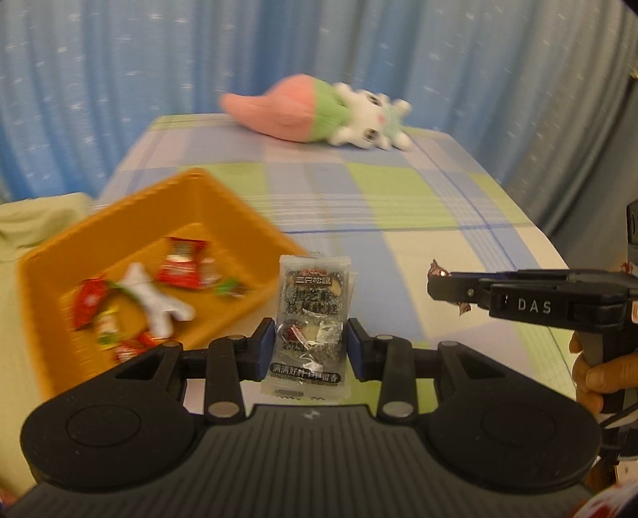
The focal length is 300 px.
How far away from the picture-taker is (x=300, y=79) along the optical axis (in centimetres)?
50.1

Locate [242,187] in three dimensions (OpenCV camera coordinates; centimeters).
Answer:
(-10.7, -10.1, 44.3)

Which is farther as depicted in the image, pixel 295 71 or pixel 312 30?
pixel 295 71

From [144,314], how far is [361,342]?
25.3 cm

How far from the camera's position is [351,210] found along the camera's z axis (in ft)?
1.435

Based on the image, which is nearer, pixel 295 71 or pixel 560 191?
pixel 295 71

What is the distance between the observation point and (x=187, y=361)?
0.088 meters

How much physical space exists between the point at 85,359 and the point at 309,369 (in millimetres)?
248

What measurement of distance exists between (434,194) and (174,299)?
0.457 m

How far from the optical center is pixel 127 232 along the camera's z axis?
1.012ft

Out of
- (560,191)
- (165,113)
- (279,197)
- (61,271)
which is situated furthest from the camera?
(560,191)

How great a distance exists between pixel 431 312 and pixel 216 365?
302 millimetres

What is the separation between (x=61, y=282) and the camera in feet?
0.846

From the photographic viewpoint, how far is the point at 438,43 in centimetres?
60.4

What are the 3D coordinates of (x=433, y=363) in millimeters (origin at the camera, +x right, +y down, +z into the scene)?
(40, 37, 87)

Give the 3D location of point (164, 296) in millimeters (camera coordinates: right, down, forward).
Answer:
(-147, 43, 269)

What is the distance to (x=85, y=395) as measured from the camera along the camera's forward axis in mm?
53

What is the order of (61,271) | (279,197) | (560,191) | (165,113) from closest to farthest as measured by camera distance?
(61,271)
(279,197)
(165,113)
(560,191)

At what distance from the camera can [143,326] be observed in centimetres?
26.3

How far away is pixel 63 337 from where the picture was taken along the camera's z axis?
221mm

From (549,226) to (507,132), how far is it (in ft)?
2.185

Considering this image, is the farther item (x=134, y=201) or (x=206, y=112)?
(x=206, y=112)

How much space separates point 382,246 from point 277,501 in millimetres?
375
